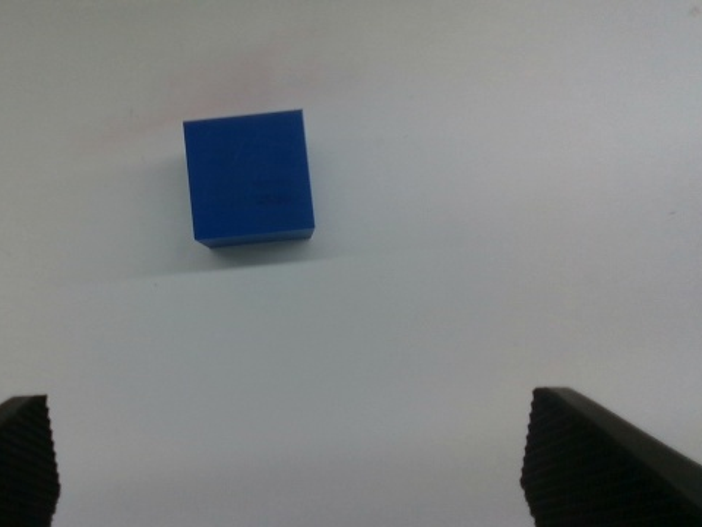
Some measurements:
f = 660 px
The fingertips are 189 millimeters off the tabletop.
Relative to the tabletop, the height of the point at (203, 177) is 49 millimeters.
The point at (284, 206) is 48 millimeters above the tabletop.
